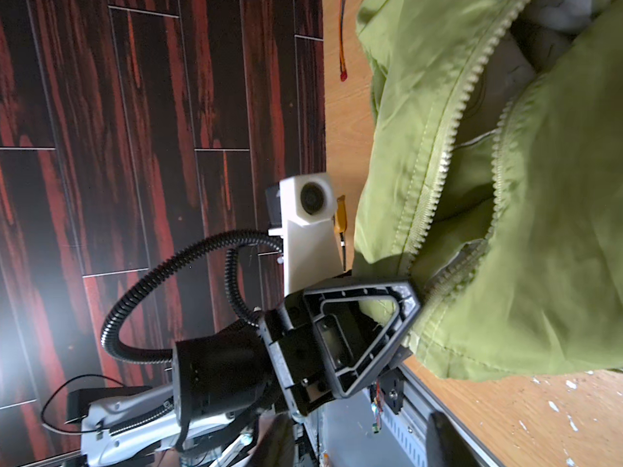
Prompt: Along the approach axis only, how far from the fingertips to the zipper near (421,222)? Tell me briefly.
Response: Looks like 75mm.

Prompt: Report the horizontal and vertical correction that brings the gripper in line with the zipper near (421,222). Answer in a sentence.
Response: Shift it 32mm to the right and 29mm up.

